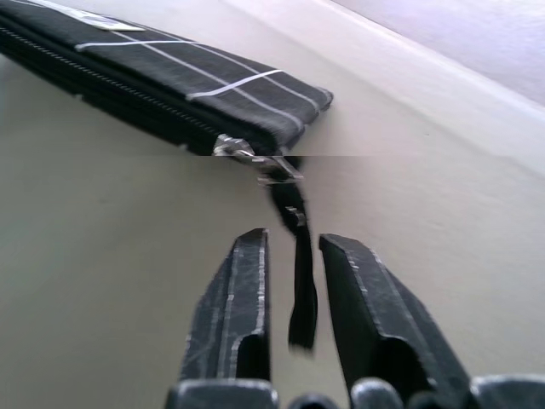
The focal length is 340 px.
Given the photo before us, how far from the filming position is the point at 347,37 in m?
0.205

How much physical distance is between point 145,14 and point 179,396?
0.752ft

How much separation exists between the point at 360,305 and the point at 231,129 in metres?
0.055

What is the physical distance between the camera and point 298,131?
4.04 inches

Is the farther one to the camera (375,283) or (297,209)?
(297,209)

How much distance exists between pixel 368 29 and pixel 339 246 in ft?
0.590

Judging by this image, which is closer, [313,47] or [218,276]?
[218,276]

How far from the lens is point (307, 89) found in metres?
0.173

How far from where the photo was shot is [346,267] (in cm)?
7.5

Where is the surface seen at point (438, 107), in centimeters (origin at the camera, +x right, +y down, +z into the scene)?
(9.1, -5.2, 17.9)

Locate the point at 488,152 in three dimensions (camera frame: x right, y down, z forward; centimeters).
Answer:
(10.9, -2.6, 16.5)

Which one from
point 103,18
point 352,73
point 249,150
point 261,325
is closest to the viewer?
point 261,325

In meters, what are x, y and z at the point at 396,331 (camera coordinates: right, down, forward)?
(0.023, 0.023, 0.060)

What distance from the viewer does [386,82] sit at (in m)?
0.187

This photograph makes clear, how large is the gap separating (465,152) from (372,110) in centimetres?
5.0

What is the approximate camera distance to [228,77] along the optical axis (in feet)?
0.392

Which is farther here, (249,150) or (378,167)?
(378,167)

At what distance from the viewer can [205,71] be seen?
117 mm

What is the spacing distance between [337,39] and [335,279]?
173 millimetres

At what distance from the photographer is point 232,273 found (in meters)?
0.071

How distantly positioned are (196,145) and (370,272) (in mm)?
56

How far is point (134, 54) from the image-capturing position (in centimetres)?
10.7

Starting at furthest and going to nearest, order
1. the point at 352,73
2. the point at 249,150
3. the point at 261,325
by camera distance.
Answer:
the point at 352,73 > the point at 249,150 > the point at 261,325
